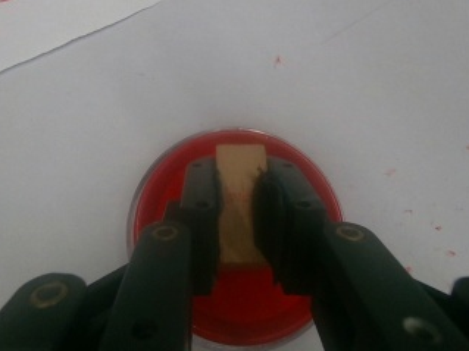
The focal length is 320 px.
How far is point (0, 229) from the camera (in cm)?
11.8
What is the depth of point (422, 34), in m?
0.169
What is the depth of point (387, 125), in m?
0.151
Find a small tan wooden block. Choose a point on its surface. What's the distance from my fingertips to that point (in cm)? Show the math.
Where the fingertips would meet: at (237, 193), depth: about 11.2 cm
Small tan wooden block: at (240, 157), depth: about 9.7 cm
Forward = object depth - fingertip depth = 9.7 - 11.2 = -1.5 cm
Right of the fingertips: about 0.0 cm
Down from the fingertips: about -1.2 cm
Straight-line distance = sqrt(forward^2 + right^2 + down^2) = sqrt((-1.5)^2 + 0.0^2 + (-1.2)^2) = 1.9 cm
